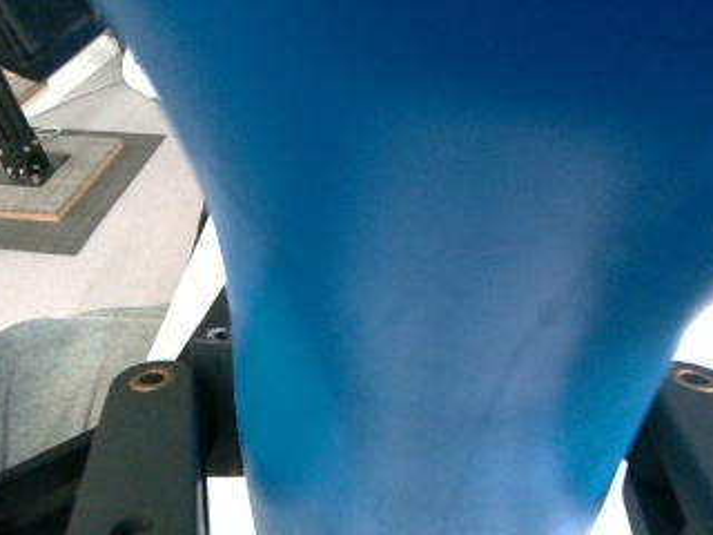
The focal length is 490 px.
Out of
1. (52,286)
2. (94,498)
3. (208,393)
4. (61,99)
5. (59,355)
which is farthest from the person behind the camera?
(61,99)

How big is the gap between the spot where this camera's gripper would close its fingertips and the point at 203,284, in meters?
0.160

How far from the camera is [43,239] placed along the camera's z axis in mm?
1249

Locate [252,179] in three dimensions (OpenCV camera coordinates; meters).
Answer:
(-0.010, -0.008, 0.045)

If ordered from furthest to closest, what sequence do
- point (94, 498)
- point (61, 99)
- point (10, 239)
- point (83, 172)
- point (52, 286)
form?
1. point (61, 99)
2. point (83, 172)
3. point (10, 239)
4. point (52, 286)
5. point (94, 498)

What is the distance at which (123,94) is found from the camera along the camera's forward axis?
1855 mm

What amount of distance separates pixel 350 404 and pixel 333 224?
0.026m

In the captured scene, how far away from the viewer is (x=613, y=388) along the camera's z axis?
0.059 meters

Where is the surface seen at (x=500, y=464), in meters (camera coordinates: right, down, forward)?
(0.019, 0.027, 0.065)

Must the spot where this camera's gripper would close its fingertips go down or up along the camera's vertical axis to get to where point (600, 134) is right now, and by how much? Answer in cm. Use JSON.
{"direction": "up", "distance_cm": 1.7}

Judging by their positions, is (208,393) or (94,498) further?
(208,393)

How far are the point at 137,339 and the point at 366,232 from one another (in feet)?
1.220

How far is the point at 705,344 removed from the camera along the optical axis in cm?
22.3

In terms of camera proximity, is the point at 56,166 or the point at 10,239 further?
the point at 56,166

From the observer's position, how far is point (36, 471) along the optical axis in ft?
0.211

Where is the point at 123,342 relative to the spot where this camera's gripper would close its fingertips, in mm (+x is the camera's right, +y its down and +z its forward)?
(-186, 51, 255)

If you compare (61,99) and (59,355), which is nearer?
(59,355)

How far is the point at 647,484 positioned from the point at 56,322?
0.419 meters

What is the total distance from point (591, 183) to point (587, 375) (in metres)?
0.026

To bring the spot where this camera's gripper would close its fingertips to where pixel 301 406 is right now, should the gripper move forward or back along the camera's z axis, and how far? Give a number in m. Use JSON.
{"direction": "back", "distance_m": 0.049}

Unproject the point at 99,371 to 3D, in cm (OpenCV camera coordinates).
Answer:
(-18.8, 7.6, 34.8)

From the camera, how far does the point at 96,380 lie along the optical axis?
343 mm

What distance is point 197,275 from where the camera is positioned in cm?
25.3

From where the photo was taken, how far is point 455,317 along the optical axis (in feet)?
0.167

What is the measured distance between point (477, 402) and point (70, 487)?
0.186 feet

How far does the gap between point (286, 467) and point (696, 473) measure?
0.053m

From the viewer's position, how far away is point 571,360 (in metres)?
0.055
